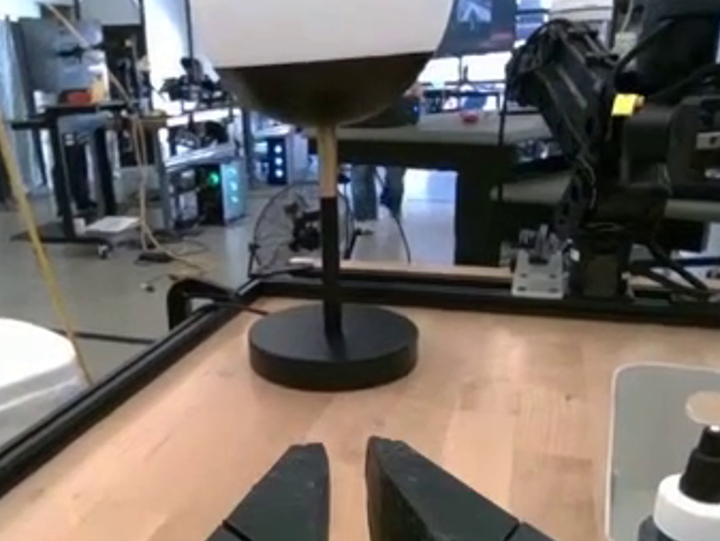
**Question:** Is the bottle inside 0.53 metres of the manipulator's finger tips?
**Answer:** Yes.

